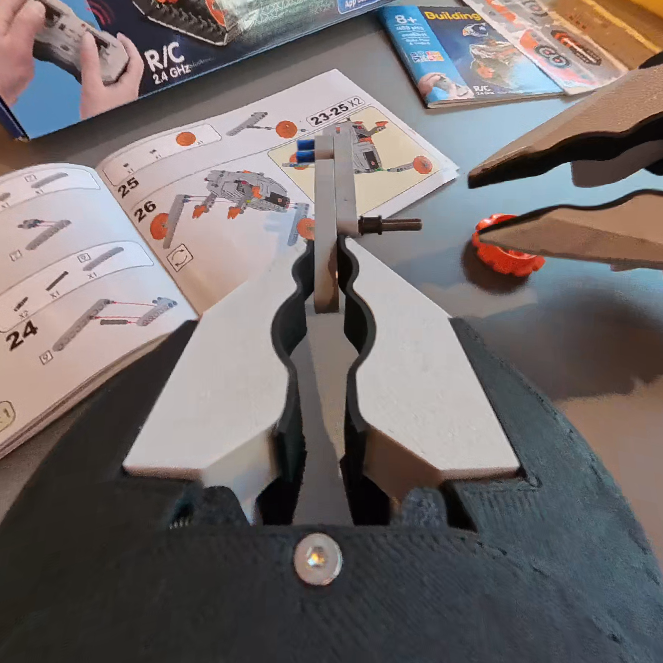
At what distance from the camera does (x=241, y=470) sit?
7.1 cm

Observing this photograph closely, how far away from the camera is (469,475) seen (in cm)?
6.7

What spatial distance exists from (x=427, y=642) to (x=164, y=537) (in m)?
0.034

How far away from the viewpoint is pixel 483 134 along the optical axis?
0.263 m

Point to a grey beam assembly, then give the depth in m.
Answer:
[333,194], 0.146 m

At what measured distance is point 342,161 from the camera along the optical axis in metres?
0.154

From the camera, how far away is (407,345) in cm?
8.9

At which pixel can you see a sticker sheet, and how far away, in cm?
(540,33), 31.5 cm

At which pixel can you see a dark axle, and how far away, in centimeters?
[390,225], 14.3 centimeters

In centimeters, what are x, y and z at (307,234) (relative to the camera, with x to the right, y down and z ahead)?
(-1.3, -5.3, 20.9)

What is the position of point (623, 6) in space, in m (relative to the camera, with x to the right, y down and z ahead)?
(0.282, -0.315, 0.349)

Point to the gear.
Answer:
(506, 256)

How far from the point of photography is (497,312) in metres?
0.210

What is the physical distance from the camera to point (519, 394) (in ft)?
0.259

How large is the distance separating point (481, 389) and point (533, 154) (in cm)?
10.1

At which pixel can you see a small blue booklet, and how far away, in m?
(458,54), 0.292 m

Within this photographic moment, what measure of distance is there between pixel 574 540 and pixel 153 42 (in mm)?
277

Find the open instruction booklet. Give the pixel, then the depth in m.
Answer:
(58, 266), 0.177 m

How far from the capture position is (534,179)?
24.9cm
